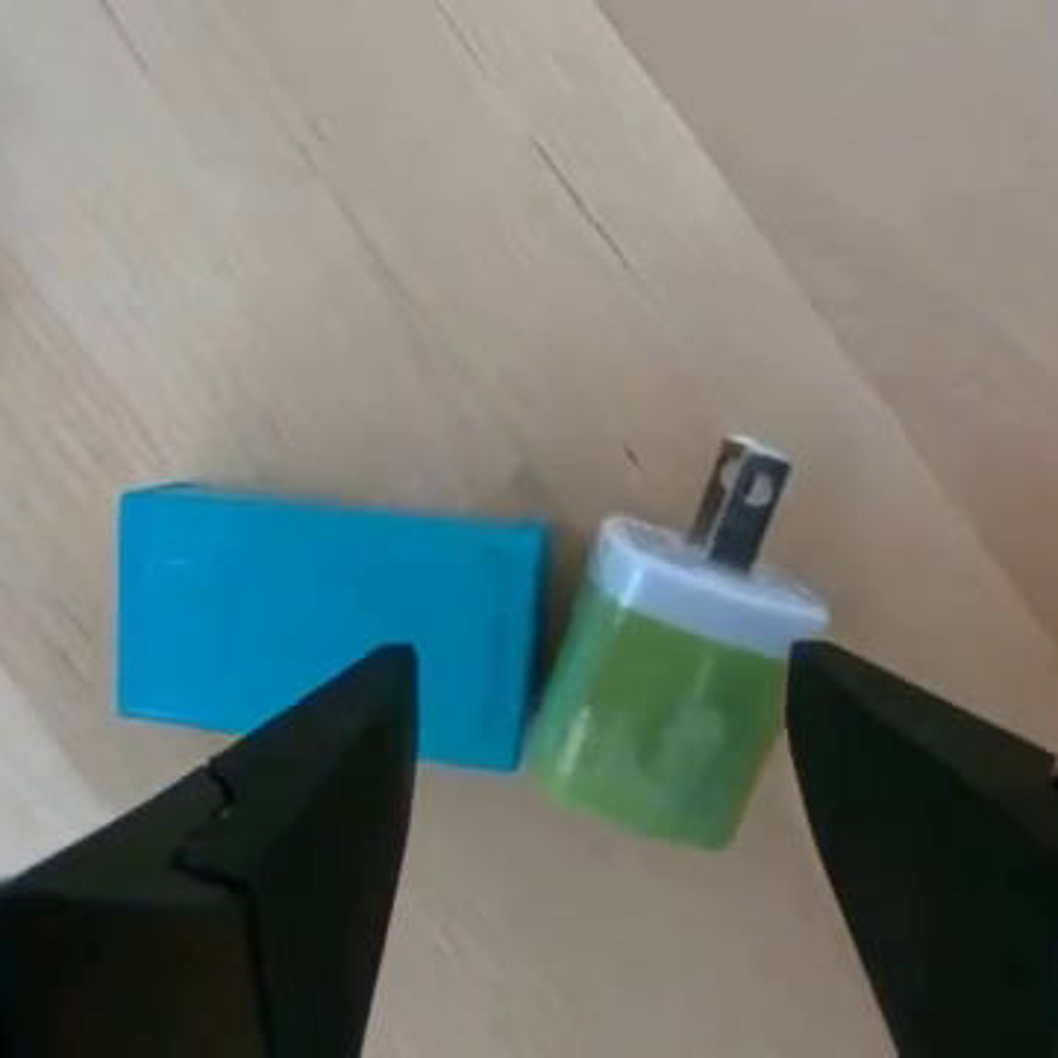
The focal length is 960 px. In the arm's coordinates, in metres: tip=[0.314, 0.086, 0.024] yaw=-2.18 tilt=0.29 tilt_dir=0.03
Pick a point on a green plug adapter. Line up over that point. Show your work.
Green plug adapter: pixel (656, 724)
Spot straight below the gripper: (623, 667)
Error right in the picture: about 0.005 m
Error up in the picture: about -0.007 m
Picture right, in the arm's axes = (cos(yaw), sin(yaw)) = (cos(-2.18), sin(-2.18)) = (-0.572, -0.820)
Picture up, in the arm's axes = (-sin(yaw), cos(yaw)) = (0.820, -0.572)
Move = error right * picture right + error up * picture up = 0.005 * (-0.572, -0.820) + (-0.007) * (0.820, -0.572) = (-0.009, 0.000) m
Goal = tip + move = (0.314, 0.086) + (-0.009, 0.000) = (0.305, 0.086) m
Distance to move = sqrt((-0.009)^2 + 0.000^2) = 0.009 m
Lined up before the move (within 0.02 m)? 0.009 < 0.02, so yes
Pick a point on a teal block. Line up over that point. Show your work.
Teal block: pixel (271, 586)
Spot straight below the gripper: (623, 667)
Error right in the picture: about -0.051 m
Error up in the picture: about 0.006 m
Picture right, in the arm's axes = (cos(yaw), sin(yaw)) = (cos(-2.18), sin(-2.18)) = (-0.572, -0.820)
Picture up, in the arm's axes = (-sin(yaw), cos(yaw)) = (0.820, -0.572)
Move = error right * picture right + error up * picture up = -0.051 * (-0.572, -0.820) + 0.006 * (0.820, -0.572) = (0.034, 0.038) m
Goal = tip + move = (0.314, 0.086) + (0.034, 0.038) = (0.348, 0.124) m
Distance to move = sqrt(0.034^2 + 0.038^2) = 0.051 m
Lined up before the move (within 0.02 m)? 0.051 >= 0.02, so no
